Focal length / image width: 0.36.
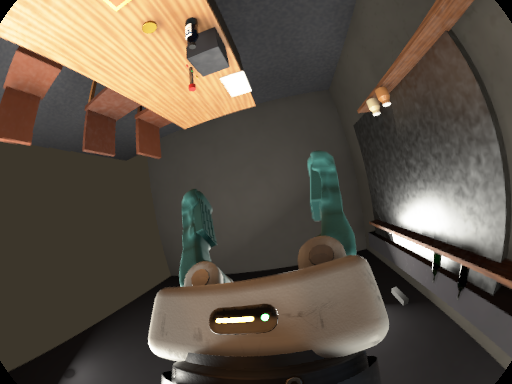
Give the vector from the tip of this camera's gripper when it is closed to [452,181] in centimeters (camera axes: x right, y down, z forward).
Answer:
(120.0, -5.8, 54.3)

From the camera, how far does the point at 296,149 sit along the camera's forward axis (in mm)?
2984

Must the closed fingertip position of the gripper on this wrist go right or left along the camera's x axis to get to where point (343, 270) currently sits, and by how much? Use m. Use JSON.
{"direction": "right", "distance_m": 0.023}

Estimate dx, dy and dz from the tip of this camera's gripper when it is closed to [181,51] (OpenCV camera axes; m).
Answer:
(-0.419, -0.785, 0.648)

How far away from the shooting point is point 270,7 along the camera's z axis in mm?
1089

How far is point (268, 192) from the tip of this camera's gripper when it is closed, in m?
2.956

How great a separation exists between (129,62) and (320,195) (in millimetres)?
1208

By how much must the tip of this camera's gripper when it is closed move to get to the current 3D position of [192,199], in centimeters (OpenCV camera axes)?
(-4.0, 1.1, -1.0)

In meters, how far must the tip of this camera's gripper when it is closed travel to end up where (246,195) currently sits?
3.022

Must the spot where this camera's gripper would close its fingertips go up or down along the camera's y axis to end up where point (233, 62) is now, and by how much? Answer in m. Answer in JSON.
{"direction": "up", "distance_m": 0.835}

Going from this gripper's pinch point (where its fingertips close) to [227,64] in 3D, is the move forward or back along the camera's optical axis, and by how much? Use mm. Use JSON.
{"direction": "forward", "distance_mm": 674}

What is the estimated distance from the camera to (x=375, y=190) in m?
1.904

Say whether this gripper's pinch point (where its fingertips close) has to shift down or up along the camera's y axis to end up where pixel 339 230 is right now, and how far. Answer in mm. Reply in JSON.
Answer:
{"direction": "down", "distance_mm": 22}

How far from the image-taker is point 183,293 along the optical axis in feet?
0.165

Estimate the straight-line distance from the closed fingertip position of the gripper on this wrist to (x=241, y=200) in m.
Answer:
3.047

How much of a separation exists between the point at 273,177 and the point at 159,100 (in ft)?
7.212

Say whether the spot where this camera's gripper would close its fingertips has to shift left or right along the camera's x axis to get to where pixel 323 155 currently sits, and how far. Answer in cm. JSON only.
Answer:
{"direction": "right", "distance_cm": 3.9}

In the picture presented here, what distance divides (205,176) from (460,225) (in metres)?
3.471

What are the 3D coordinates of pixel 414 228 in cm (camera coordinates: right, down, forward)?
(137.4, 31.6, 116.6)

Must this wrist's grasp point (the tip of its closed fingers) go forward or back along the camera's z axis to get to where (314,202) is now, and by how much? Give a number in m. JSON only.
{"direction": "back", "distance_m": 0.039}
